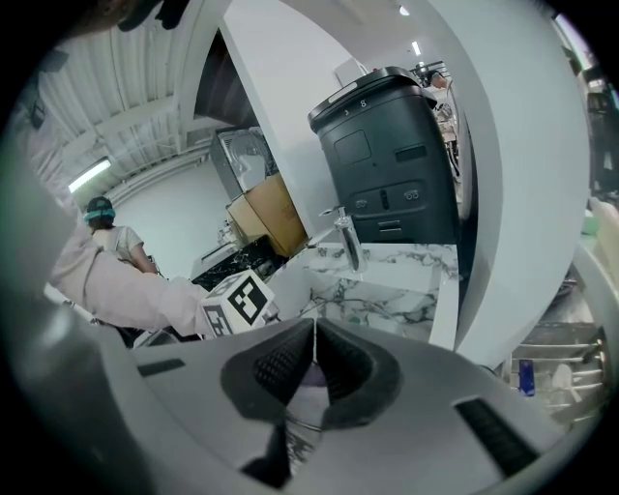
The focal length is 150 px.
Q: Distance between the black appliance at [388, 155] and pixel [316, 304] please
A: ~62.6 centimetres.
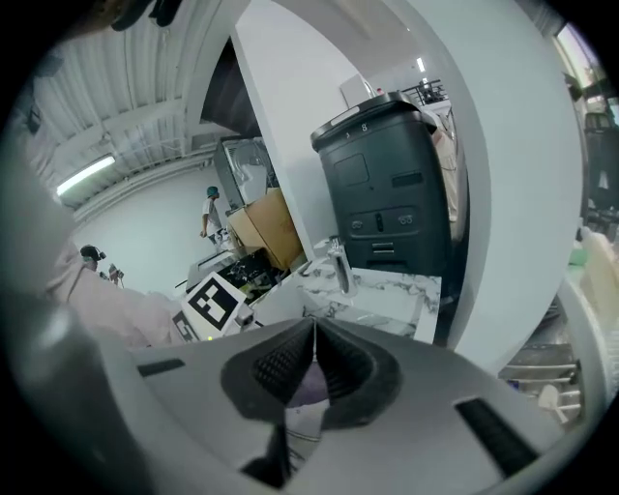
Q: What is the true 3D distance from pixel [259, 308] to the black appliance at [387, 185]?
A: ~65.2 centimetres.
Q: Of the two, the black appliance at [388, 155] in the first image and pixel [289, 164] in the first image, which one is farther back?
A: Pixel [289, 164] in the first image.
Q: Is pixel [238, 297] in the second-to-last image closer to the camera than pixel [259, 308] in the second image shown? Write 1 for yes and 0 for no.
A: 1
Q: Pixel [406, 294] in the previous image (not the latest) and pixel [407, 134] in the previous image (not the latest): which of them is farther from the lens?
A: Pixel [407, 134] in the previous image (not the latest).
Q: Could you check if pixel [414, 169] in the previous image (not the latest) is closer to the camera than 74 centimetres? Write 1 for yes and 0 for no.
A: 1
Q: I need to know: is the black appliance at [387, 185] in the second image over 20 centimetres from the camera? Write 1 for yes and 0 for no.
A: 1
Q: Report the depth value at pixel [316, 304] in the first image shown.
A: ~49.7 centimetres.
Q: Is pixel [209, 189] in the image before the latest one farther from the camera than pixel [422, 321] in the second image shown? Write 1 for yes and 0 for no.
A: 1
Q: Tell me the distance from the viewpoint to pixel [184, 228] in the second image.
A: ~240.8 centimetres.
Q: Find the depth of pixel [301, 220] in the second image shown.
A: ~84.0 centimetres.
